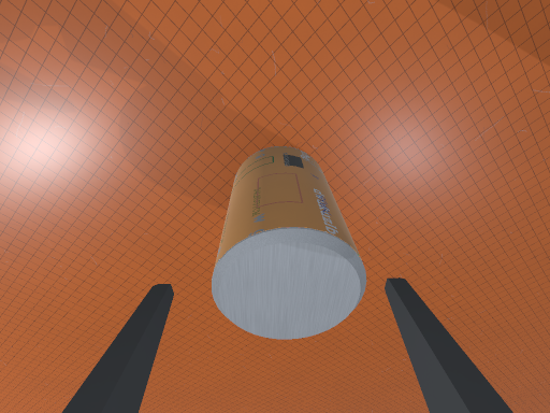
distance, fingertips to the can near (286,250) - 1.4 centimetres
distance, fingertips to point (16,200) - 24.2 centimetres
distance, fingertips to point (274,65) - 13.9 centimetres
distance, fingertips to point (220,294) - 3.2 centimetres
